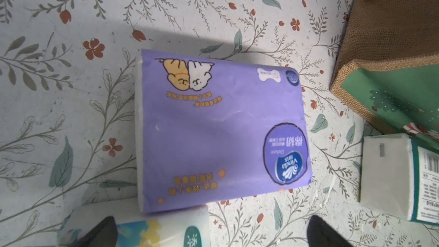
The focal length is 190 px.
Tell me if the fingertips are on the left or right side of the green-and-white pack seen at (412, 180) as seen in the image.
left
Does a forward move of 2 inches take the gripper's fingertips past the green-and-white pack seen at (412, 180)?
nope
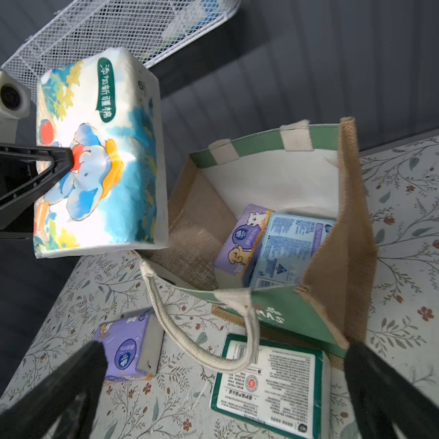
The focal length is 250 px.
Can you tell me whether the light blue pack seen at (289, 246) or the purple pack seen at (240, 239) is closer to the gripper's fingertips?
the light blue pack
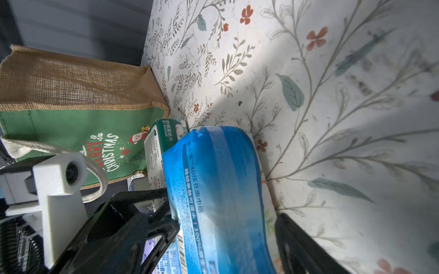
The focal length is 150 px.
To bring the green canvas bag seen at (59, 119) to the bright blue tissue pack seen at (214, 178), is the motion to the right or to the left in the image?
right
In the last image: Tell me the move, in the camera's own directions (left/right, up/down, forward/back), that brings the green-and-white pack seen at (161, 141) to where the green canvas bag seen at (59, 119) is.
left 6.7 inches, up 1.3 inches, forward 0.9 inches
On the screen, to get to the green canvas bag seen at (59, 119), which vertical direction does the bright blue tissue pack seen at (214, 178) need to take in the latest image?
up
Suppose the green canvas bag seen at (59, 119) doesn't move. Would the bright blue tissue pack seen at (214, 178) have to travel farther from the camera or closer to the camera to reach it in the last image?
farther
